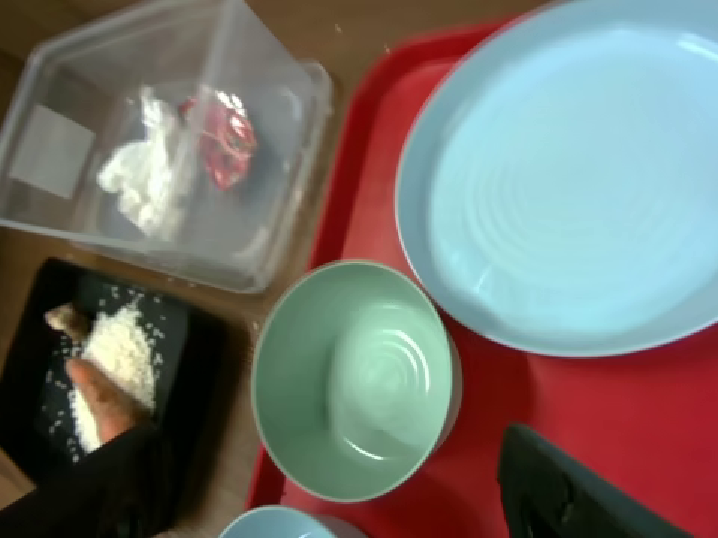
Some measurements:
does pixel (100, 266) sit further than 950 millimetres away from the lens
No.
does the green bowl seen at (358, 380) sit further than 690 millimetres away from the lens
No.
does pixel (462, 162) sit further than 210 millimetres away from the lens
Yes.
